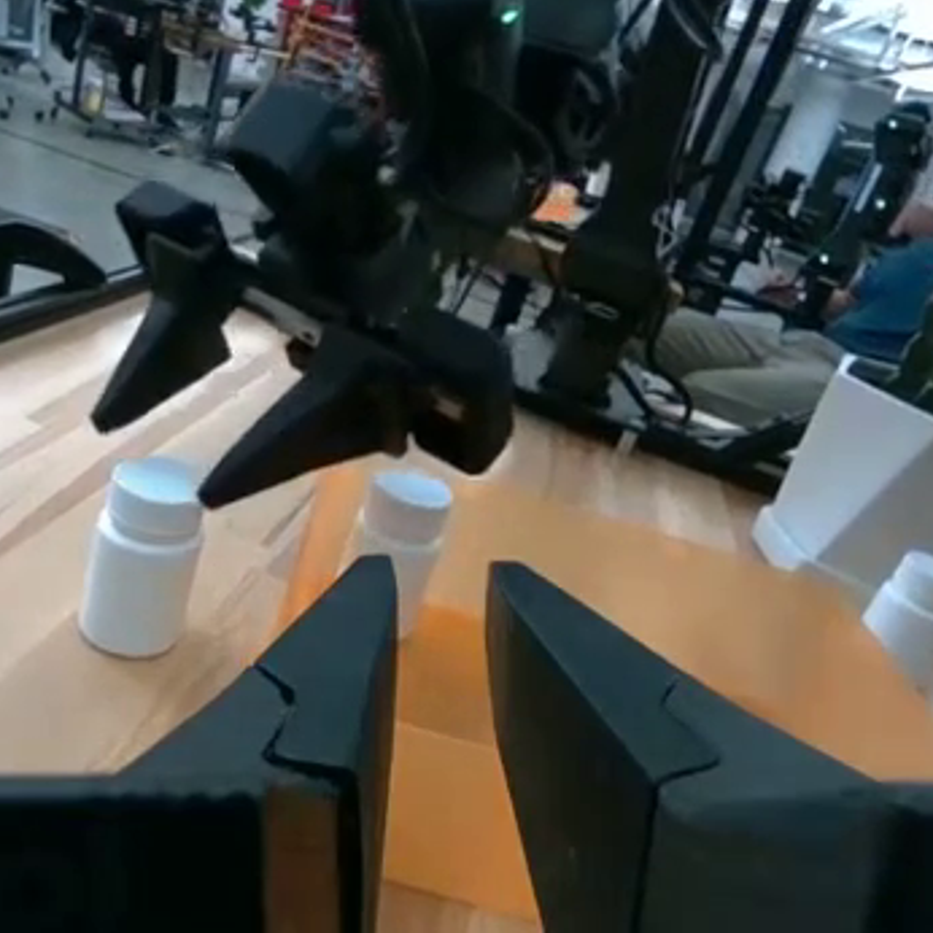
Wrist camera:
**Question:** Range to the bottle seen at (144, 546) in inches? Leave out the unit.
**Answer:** 12.3

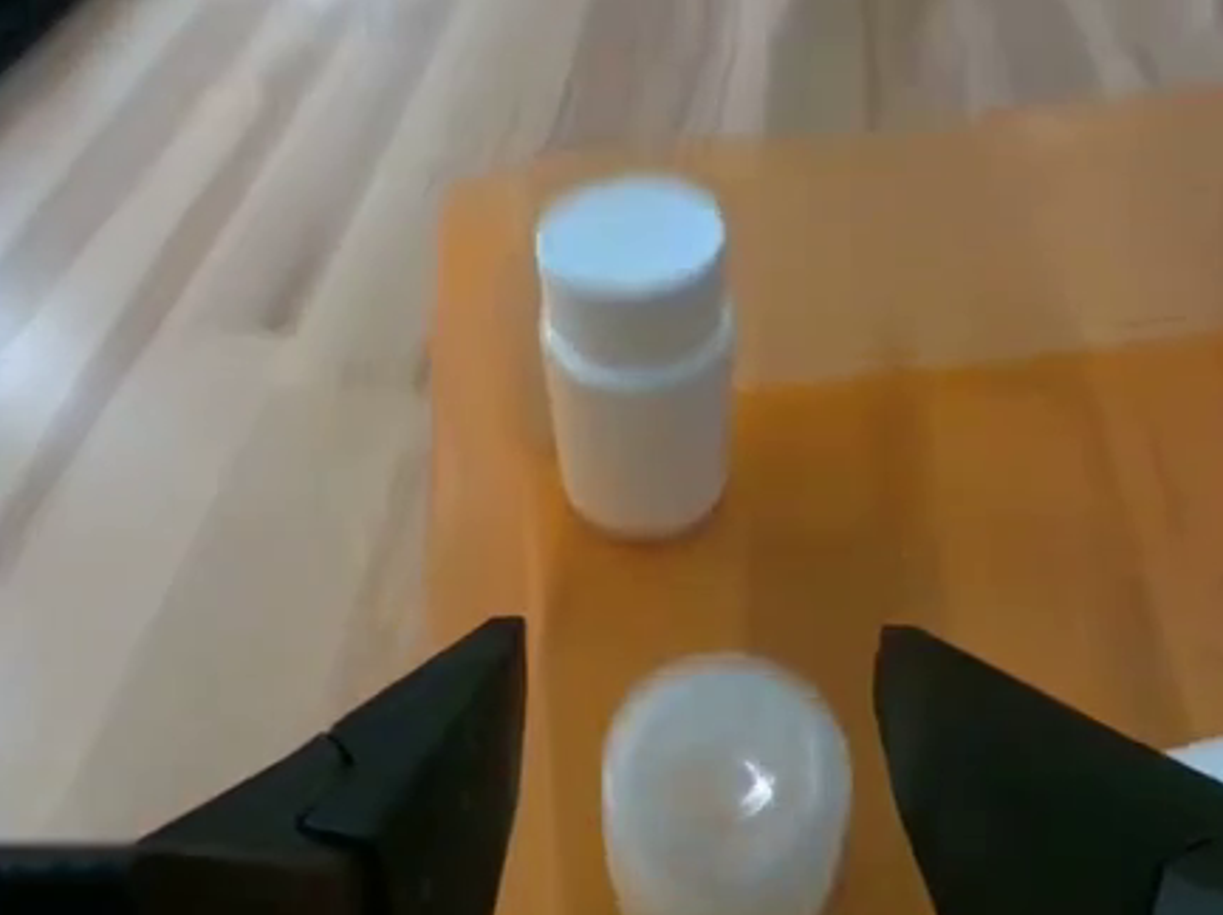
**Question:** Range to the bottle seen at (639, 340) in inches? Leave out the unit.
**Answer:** 6.7

